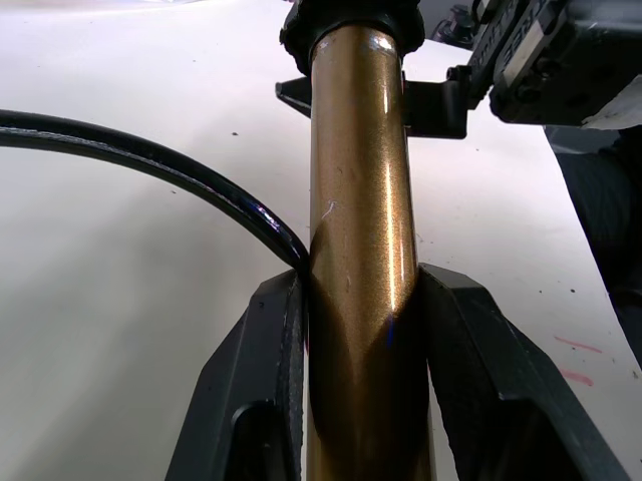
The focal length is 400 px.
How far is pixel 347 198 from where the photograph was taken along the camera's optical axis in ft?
0.308

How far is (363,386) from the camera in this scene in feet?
0.254

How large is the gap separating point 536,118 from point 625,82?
21mm

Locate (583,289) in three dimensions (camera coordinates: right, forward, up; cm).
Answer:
(14.9, 22.2, -2.6)

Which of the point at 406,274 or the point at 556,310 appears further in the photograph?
the point at 556,310

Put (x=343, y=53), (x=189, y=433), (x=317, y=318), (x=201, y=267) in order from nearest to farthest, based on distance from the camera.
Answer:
(x=189, y=433) < (x=317, y=318) < (x=343, y=53) < (x=201, y=267)

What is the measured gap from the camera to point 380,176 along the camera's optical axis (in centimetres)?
9.7

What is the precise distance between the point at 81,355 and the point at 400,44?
0.490 ft

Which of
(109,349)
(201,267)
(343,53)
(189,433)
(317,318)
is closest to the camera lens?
(189,433)

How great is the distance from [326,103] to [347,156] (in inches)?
0.78

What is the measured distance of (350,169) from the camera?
3.82 inches

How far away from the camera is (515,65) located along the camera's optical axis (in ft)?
0.353

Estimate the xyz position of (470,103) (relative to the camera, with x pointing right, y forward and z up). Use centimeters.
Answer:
(5.8, 15.2, 5.4)

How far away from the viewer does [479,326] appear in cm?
6.6

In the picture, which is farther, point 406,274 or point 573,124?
point 573,124

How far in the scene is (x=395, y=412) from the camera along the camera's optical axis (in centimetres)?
7.6

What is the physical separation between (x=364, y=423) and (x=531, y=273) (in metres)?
0.187

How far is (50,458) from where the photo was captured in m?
0.116

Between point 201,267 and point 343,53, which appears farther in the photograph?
point 201,267

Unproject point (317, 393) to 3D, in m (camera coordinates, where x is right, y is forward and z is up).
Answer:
(-0.001, 0.083, -0.032)

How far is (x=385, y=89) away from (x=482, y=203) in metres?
0.184

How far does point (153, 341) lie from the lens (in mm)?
147
